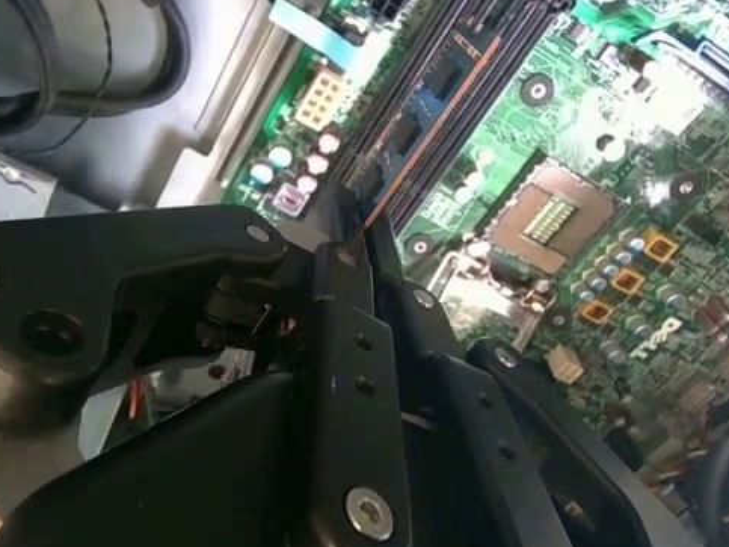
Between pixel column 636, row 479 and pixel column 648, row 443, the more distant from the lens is pixel column 648, row 443.
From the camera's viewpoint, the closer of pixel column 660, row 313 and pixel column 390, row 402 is pixel column 390, row 402.
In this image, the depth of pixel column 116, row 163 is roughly 236 mm.
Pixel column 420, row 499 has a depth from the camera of 78 mm.
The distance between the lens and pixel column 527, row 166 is 232 mm.
